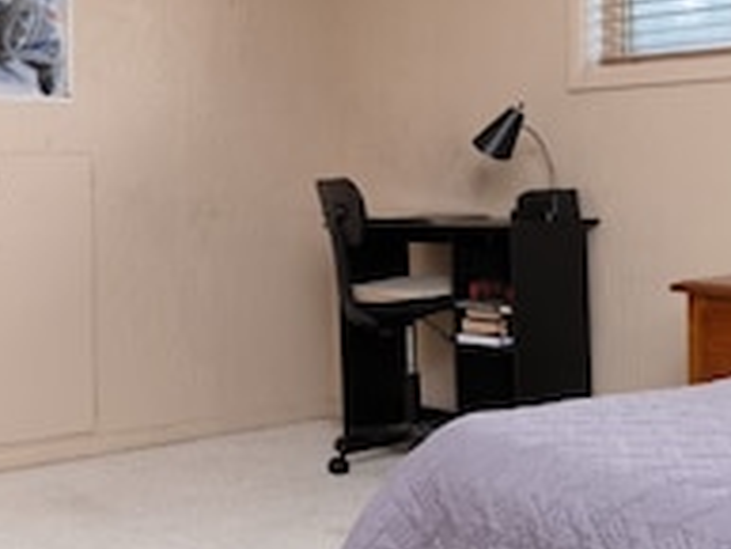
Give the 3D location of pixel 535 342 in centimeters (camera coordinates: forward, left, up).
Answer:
(386, -51, -20)

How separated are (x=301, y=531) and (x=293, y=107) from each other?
1960mm

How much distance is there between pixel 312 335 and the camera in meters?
5.00

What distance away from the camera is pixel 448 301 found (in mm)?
4204

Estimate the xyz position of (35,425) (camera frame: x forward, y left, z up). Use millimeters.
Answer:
(4258, 1134, -512)

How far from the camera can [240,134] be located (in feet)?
15.5

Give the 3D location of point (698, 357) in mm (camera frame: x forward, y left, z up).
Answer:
(3175, -821, -198)

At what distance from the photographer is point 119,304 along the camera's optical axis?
4451 mm

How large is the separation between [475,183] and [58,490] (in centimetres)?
174

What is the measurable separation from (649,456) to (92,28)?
11.1 feet

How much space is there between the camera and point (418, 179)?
15.1 feet

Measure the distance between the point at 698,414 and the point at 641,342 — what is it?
7.86 feet

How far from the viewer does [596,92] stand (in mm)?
3899

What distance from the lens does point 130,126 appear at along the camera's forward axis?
4.42 metres

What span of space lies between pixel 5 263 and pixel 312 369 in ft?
4.57

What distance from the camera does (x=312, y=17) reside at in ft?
16.1

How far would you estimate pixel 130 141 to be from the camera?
4421 mm
